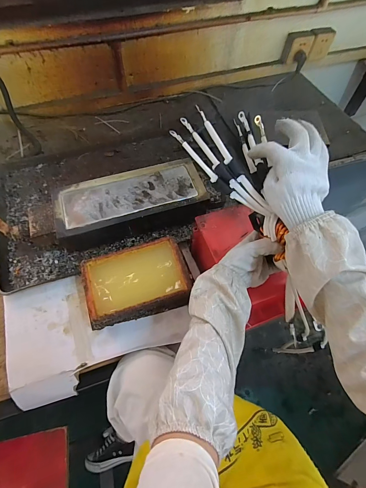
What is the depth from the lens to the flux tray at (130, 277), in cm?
55.8
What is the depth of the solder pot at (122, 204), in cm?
64.5
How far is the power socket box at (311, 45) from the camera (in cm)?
96.3
